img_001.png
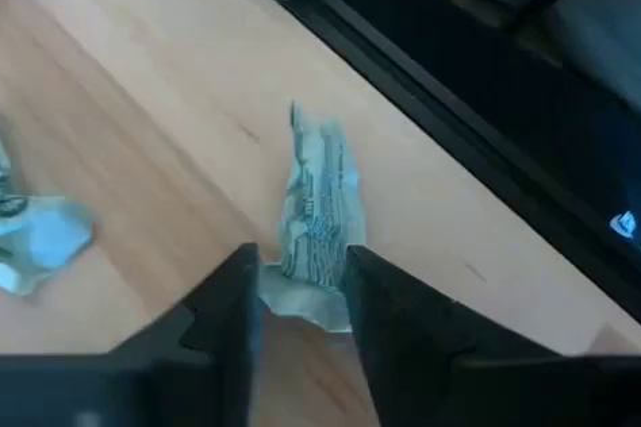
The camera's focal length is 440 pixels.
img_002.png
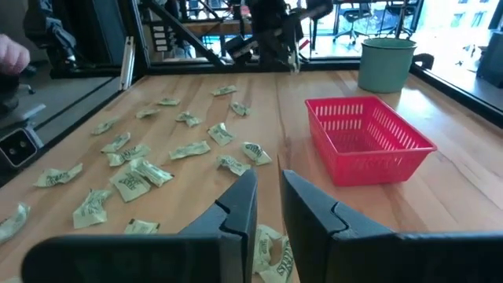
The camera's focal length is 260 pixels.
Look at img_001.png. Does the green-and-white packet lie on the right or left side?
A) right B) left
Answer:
B) left
